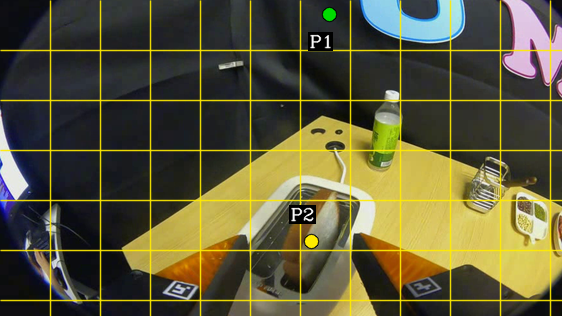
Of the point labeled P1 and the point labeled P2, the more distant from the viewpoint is the point labeled P1.
